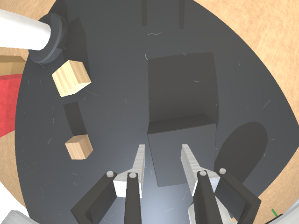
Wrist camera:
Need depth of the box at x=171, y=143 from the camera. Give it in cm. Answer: Relative to the camera, the box at x=171, y=143 sits at a depth of 14.9 centimetres.
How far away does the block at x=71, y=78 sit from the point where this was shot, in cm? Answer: The block at x=71, y=78 sits 14.3 centimetres from the camera.
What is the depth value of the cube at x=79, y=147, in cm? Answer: The camera is separated from the cube at x=79, y=147 by 17.4 centimetres.
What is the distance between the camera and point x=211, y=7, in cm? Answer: Point x=211, y=7 appears at a camera distance of 68.2 centimetres.
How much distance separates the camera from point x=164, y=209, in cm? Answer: From the viewpoint of this photo, point x=164, y=209 is 24.0 centimetres away.
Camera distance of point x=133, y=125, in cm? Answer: Seen from the camera, point x=133, y=125 lies at a depth of 19.2 centimetres.
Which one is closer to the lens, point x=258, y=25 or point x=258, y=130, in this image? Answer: For point x=258, y=25 versus point x=258, y=130, closer to the camera is point x=258, y=130.
